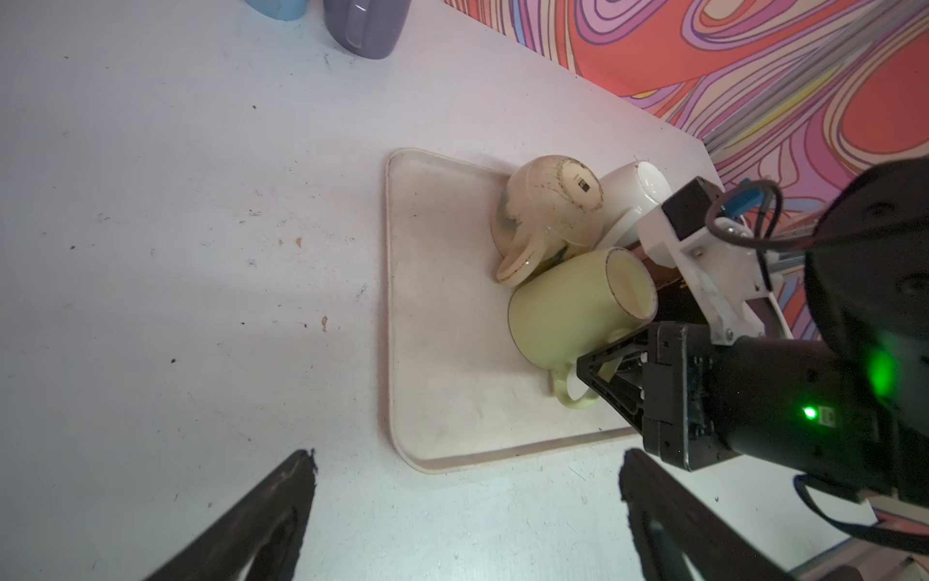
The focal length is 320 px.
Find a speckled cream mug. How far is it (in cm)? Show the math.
Position in the image: (543, 211)
Edges: (494, 237), (602, 186)
Span in the image = √((602 − 494)² + (237 − 186)²) = 119 px
Physical span ≈ 10.7 cm
Depth = focal length × physical span ÷ span in the image = 320 × 10.7 ÷ 119 = 28.8 cm
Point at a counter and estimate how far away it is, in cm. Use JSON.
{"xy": [175, 252], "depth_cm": 21.2}
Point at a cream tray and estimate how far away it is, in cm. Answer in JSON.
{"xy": [437, 301], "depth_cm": 28.1}
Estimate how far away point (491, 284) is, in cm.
31.5
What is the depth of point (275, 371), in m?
0.21
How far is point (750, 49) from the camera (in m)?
0.62
